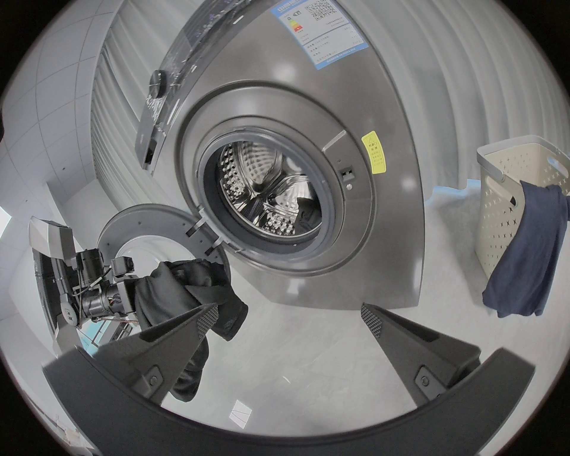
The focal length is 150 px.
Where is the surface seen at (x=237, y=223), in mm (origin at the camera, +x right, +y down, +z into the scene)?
(-142, -11, 454)

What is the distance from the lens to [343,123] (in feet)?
0.54

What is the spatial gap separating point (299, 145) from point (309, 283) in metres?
0.36

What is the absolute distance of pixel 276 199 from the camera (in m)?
0.67

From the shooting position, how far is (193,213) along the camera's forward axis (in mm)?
423

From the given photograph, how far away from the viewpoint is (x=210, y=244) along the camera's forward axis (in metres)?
0.42

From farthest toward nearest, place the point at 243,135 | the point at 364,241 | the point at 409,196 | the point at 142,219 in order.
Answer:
the point at 142,219 → the point at 364,241 → the point at 243,135 → the point at 409,196

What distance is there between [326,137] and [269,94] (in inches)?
3.87

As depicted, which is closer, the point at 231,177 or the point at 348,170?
the point at 348,170

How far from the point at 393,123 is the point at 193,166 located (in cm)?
38.0

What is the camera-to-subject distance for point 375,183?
19.3 cm

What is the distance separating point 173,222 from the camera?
14.30 inches

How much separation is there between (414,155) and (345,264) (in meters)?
0.25

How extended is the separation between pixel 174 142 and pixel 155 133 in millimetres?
69

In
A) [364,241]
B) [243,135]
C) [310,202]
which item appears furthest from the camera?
[310,202]

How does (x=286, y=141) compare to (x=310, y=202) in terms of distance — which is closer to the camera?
(x=286, y=141)

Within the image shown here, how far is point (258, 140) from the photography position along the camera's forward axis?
0.710 feet

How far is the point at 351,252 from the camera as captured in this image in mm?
299

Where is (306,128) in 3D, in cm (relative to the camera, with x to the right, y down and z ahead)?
(3.0, -13.4, 18.9)

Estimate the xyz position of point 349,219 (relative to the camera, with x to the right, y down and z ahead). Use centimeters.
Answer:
(11.3, -1.3, 25.5)

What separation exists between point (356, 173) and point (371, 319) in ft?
0.61

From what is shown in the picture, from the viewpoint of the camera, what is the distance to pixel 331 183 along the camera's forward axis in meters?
0.23

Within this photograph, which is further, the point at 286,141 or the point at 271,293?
the point at 271,293
